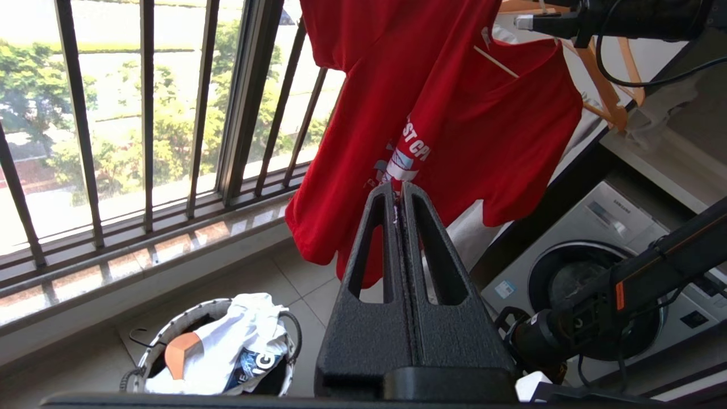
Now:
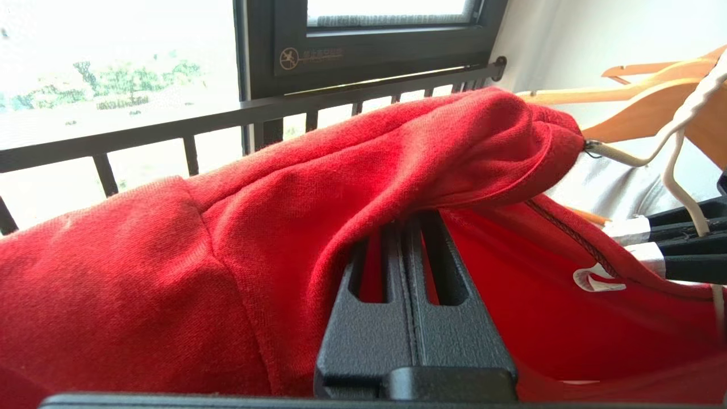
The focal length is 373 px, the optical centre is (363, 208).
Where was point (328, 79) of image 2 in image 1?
out of view
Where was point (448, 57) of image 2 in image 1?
out of view
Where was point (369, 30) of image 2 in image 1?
out of view
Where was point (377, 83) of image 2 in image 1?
out of view
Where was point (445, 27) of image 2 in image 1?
out of view
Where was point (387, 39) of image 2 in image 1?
out of view
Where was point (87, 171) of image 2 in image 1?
out of view
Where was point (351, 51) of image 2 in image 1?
out of view
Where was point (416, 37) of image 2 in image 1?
out of view
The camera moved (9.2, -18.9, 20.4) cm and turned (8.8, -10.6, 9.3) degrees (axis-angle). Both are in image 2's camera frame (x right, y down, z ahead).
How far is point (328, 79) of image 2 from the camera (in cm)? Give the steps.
Match in image 1: out of view, so can't triangulate
Estimated depth ~ 78.8 cm
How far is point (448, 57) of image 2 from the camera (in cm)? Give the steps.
Match in image 1: out of view, so can't triangulate
Estimated depth ~ 101.5 cm
